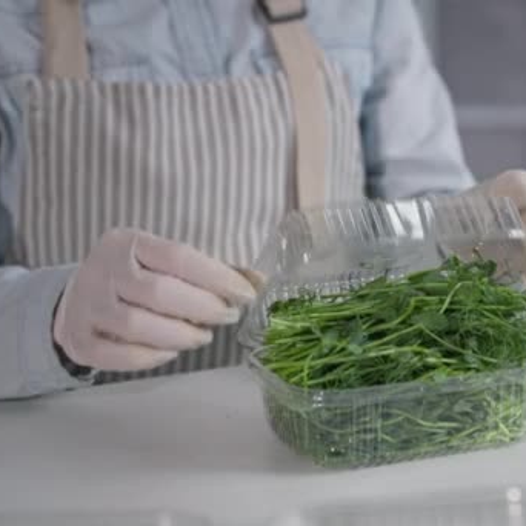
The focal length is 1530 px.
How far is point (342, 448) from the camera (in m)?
0.848
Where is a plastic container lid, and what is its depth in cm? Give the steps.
Location: (380, 245)
Edges: (257, 272), (519, 217)
Size in pixels = √((519 - 257)² + (272 - 217)²) = 268 px
Real size ≈ 17.1 cm
Distance = focal length · real size / size in pixels = 1530 · 17.1 / 268 = 97.6 cm
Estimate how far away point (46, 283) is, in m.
0.995
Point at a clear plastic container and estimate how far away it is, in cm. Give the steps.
Location: (405, 403)
Edges: (377, 203), (408, 459)
Size in pixels = √((408 - 377)² + (459 - 203)²) = 258 px
Real size ≈ 14.8 cm
Distance = focal length · real size / size in pixels = 1530 · 14.8 / 258 = 87.8 cm
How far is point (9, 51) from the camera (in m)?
1.151
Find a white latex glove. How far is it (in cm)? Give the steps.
Location: (143, 302)
Edges: (53, 325), (246, 280)
Size in pixels = √((246 - 53)² + (325 - 280)²) = 198 px
Real size ≈ 12.2 cm
Distance = focal length · real size / size in pixels = 1530 · 12.2 / 198 = 94.3 cm
